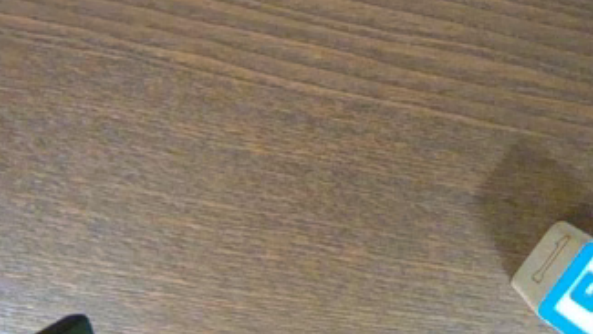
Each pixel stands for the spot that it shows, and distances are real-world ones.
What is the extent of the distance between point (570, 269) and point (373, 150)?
76 millimetres

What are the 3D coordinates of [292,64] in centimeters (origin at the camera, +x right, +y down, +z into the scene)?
(-0.1, -3.6, 20.8)

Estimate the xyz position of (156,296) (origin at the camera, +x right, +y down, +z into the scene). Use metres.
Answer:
(-0.049, 0.046, 0.222)

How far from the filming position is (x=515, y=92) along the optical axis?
20.1 cm

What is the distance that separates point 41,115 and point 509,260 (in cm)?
17.3

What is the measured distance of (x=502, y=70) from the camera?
200mm

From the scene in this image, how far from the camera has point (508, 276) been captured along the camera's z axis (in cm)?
20.8

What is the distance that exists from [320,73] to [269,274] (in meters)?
0.074

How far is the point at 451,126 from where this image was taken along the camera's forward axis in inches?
8.05

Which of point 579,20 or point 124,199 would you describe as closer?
point 579,20

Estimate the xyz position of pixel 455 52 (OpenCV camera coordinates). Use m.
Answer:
(0.056, -0.040, 0.201)

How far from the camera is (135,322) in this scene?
0.734ft

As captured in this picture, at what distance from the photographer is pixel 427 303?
212mm

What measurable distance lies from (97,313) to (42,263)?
1.02 inches

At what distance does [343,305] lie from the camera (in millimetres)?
215

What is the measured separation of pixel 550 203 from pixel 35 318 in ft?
0.617

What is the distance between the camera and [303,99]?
0.209 m

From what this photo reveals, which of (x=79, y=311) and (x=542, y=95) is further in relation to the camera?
(x=79, y=311)

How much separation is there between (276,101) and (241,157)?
0.023 m

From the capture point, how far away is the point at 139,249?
0.723 feet
